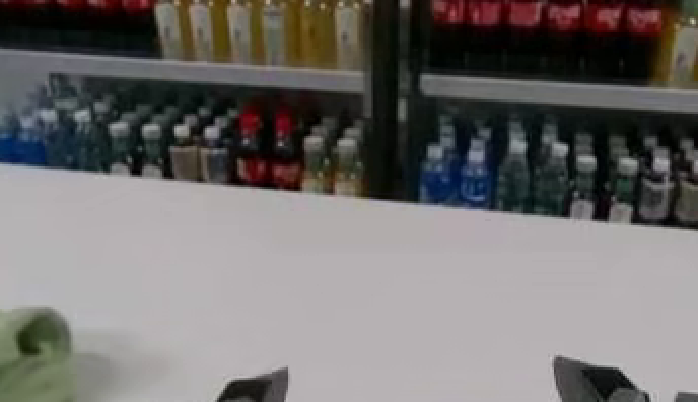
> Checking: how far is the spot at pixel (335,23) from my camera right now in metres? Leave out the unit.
1.31
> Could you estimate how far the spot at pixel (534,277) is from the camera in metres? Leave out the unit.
0.50
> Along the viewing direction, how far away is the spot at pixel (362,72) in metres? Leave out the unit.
1.32
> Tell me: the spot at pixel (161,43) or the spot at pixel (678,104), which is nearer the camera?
spot at pixel (678,104)
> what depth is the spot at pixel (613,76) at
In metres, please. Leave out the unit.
1.24
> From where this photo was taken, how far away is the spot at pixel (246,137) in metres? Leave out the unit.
1.43
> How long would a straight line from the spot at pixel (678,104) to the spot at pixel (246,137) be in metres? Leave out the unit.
0.85
